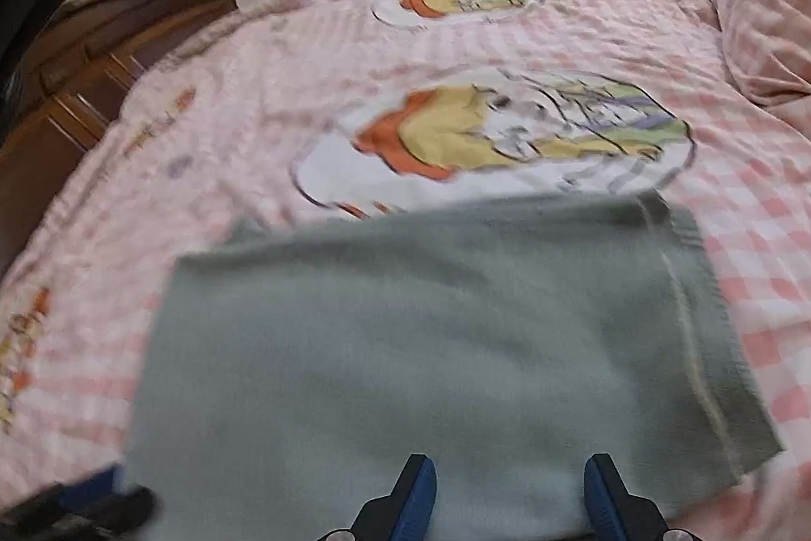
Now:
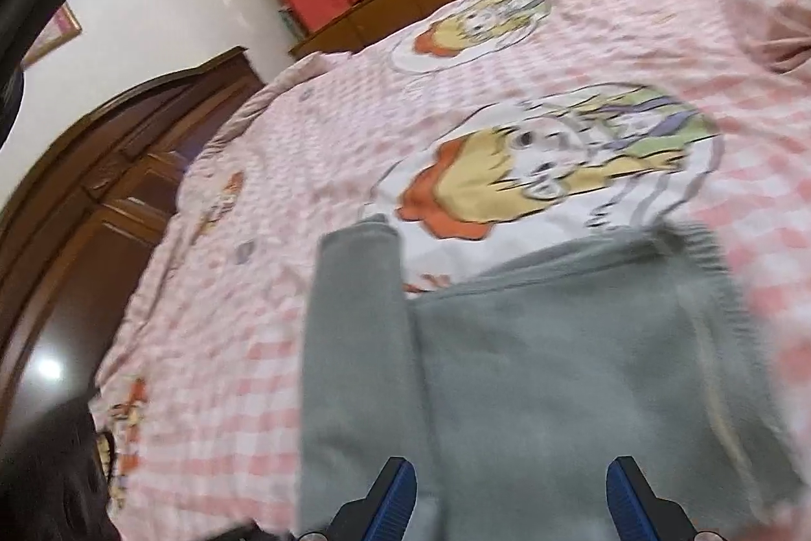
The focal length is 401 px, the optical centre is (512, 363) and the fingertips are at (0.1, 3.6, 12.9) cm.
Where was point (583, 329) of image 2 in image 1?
[555, 277]
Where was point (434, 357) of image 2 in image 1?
[384, 283]
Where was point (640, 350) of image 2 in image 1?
[615, 306]
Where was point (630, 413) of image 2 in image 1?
[602, 367]
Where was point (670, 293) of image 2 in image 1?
[651, 258]
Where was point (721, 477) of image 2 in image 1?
[699, 439]
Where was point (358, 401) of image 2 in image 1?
[289, 323]
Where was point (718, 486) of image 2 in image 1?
[696, 447]
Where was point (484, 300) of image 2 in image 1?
[447, 233]
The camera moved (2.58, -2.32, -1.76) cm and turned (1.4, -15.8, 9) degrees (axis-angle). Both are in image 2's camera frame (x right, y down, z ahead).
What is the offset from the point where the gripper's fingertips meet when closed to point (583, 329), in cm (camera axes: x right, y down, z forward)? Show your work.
Match in image 1: (555, 277)
Lens distortion: small
Corrected for the turn = (555, 277) rotated by (-1.4, 15.8, -9) degrees = (658, 267)
Disparity in x = 658 - 583 = 75 px
Pixels from centre = 658 - 512 = 146 px
Depth = (focal length * move right - pixels from centre * move ahead) / disparity = (401 * 2.58 - 146 * (-1.76)) / 75 = (1034.58 - (-256.96)) / 75 = 1291.54 / 75 = 17.2 cm
Right of the camera = (x - centre x) * depth / focal length = (583 - 512) * 17.2 / 401 = 3.0 cm
Down from the camera = (y - centre y) * depth / focal length = (329 - 363) * 17.2 / 401 = -1.5 cm
From the fingertips = (right, down, depth) - fingertips = (3.0, -1.5, 17.2) - (0.1, 3.6, 12.9) = (2.9, -5.1, 4.3) cm
Between the fingers? no
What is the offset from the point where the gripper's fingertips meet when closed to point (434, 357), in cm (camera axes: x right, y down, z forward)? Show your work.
Match in image 1: (384, 283)
Lens distortion: too large to triangulate
Depth ~ 19.9 cm
Right of the camera = (x - centre x) * depth / focal length = (434 - 512) * 19.9 / 401 = -3.9 cm
Down from the camera = (y - centre y) * depth / focal length = (357 - 363) * 19.9 / 401 = -0.3 cm
From the fingertips = (right, down, depth) - fingertips = (-3.9, -0.3, 19.9) - (0.1, 3.6, 12.9) = (-4.0, -3.9, 7.0) cm
Between the fingers? no
